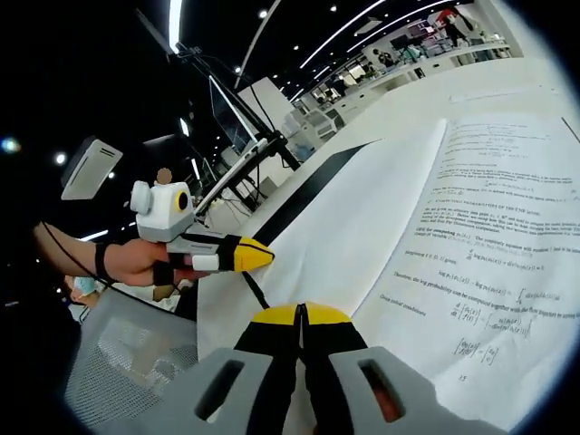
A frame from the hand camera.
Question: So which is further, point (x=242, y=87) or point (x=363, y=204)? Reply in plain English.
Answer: As for point (x=242, y=87) and point (x=363, y=204), the farther away is point (x=242, y=87).

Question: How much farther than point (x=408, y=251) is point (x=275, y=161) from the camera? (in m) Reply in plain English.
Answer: The depth gap between point (x=408, y=251) and the farther point (x=275, y=161) is 1.940 m.

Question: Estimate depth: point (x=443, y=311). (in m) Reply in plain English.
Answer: Point (x=443, y=311) lies at roughly 0.063 m from the camera.

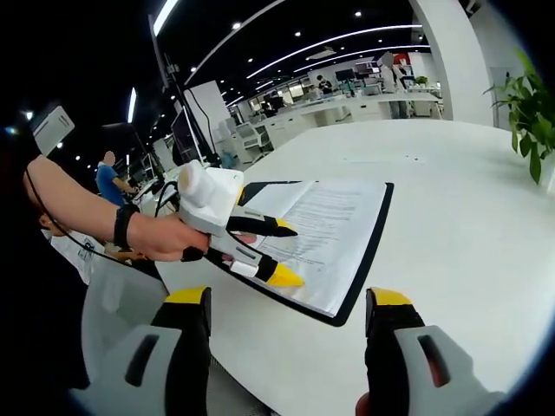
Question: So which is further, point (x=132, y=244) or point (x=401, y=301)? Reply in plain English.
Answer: As for point (x=132, y=244) and point (x=401, y=301), the farther away is point (x=132, y=244).

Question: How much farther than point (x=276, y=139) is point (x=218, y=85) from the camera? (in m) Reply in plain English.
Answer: The depth gap between point (x=276, y=139) and the farther point (x=218, y=85) is 1.426 m.

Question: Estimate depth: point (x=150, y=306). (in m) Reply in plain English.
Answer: Point (x=150, y=306) lies at roughly 0.262 m from the camera.

